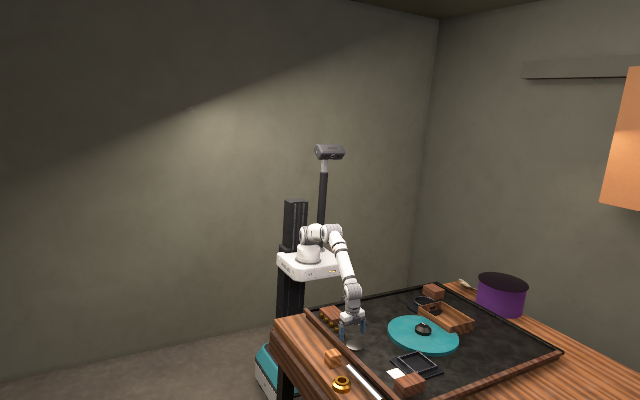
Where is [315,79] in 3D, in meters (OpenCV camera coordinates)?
(-0.036, -0.958, 3.289)

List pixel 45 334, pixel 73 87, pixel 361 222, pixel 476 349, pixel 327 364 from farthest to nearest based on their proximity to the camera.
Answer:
pixel 361 222, pixel 45 334, pixel 73 87, pixel 476 349, pixel 327 364

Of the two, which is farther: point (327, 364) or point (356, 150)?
point (356, 150)

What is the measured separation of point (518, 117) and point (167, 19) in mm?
2583

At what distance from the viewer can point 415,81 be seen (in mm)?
3778

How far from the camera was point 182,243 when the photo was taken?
3.069m

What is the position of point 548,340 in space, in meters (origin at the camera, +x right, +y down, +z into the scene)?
(1.177, 0.724, 2.130)

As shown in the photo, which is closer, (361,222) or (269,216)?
(269,216)

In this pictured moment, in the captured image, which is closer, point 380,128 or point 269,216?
point 269,216

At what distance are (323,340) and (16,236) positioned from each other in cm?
202.2

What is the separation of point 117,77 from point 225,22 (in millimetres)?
811

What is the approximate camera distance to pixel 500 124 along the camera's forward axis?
3.256 meters

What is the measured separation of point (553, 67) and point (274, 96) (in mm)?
1948

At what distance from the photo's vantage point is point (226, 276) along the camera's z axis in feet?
10.842

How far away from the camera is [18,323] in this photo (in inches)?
104.94

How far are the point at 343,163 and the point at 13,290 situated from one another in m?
2.520

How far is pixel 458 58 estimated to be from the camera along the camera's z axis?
3583 millimetres

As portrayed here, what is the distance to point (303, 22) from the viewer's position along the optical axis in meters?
3.132

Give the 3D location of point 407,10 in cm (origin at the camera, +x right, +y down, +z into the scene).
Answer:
(73.6, -159.4, 347.8)

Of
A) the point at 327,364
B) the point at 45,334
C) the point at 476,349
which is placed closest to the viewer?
the point at 327,364

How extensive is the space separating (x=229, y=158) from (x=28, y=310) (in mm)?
1640

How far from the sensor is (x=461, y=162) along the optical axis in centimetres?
361.4

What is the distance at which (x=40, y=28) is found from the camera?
2376 millimetres
